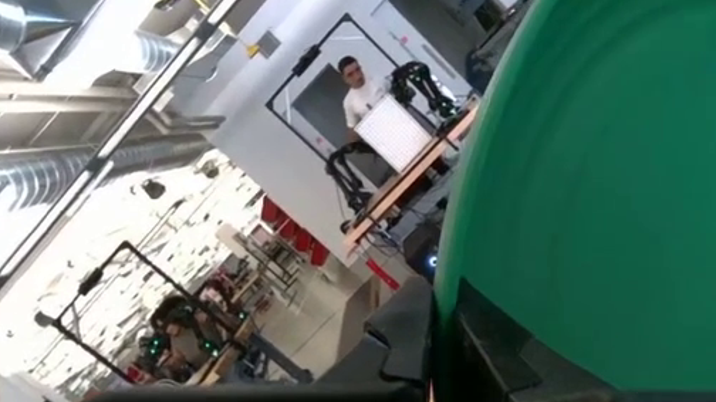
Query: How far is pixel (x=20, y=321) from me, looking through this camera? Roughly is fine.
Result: It's 13 feet away.
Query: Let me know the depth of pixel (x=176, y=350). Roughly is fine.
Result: Approximately 11 feet.
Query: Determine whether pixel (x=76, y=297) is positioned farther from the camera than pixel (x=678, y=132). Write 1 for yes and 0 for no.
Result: 1
